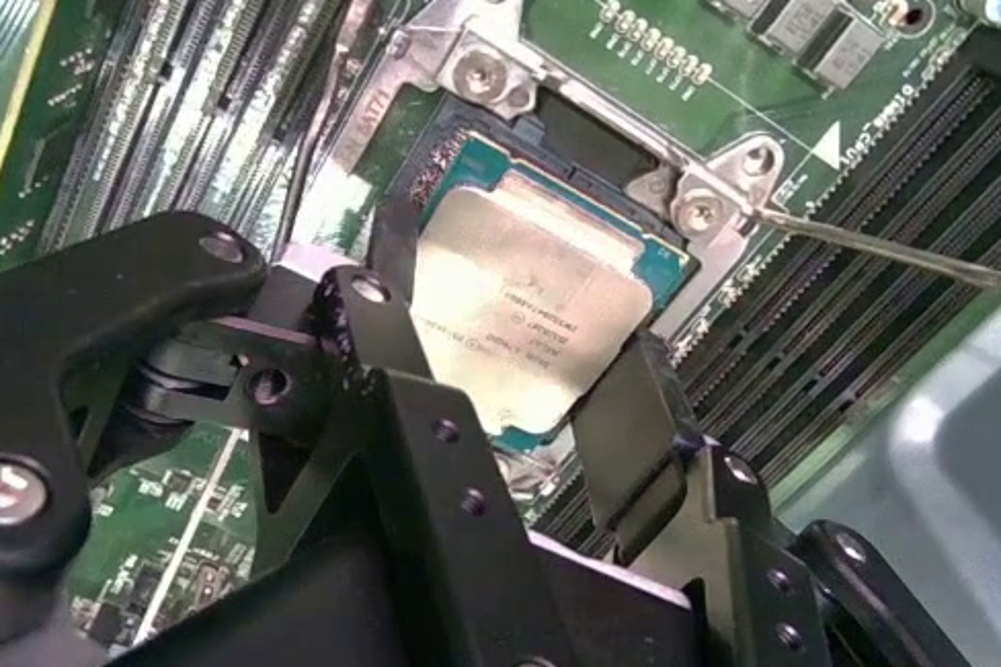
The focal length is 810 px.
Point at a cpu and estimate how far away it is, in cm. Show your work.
Pixel: (526, 304)
Endpoints: (419, 246), (613, 358)
Span in pixels = √((613 - 419)² + (358 - 246)²) = 224 px
True span ≈ 4.1 cm
Depth = focal length · true span / span in pixels = 810 · 4.1 / 224 = 14.8 cm
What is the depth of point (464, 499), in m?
0.078
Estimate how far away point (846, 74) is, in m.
0.133
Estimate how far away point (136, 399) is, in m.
0.097
